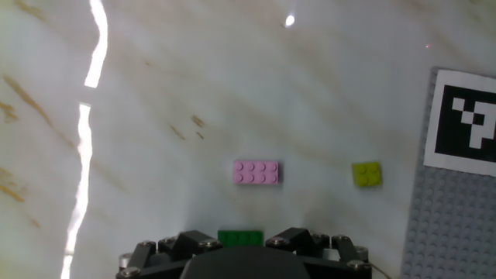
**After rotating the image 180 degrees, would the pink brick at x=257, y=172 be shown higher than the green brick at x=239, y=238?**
no

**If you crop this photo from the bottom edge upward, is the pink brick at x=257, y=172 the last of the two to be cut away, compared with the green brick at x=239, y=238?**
yes

